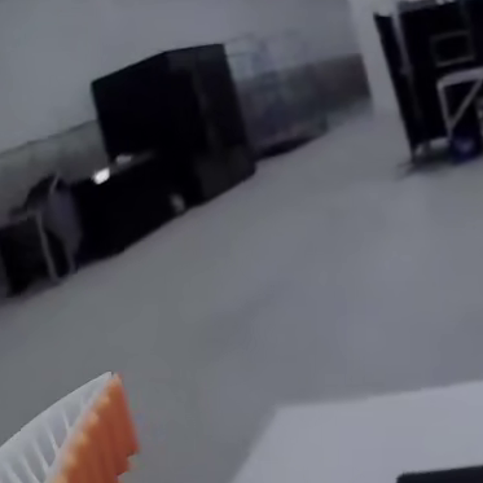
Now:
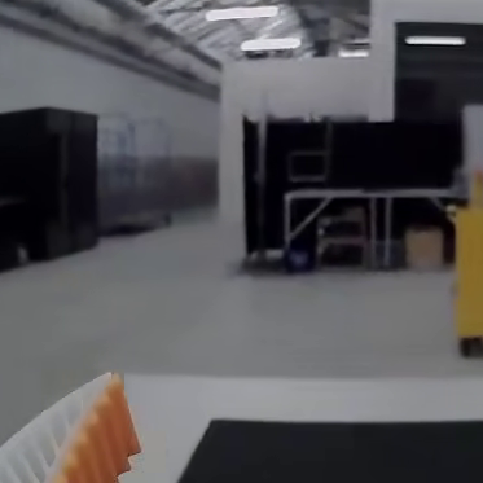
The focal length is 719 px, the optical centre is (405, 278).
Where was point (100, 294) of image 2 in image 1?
[266, 223]
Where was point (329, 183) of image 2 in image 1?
[477, 61]
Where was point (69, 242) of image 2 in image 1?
[223, 175]
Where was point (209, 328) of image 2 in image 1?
[385, 239]
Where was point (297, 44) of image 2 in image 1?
out of view
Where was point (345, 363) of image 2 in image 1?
out of view
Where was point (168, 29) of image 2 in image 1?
out of view
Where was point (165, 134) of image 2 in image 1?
[299, 43]
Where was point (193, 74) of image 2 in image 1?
out of view
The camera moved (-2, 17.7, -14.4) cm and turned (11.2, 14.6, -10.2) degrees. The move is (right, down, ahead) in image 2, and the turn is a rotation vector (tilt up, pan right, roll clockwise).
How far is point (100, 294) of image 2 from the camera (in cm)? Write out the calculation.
In image 1: (266, 223)
Lens distortion: too large to triangulate
Depth ≈ 537.6 cm
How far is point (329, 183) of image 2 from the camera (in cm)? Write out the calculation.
In image 1: (477, 61)
Lens distortion: too large to triangulate
Depth ≈ 657.1 cm
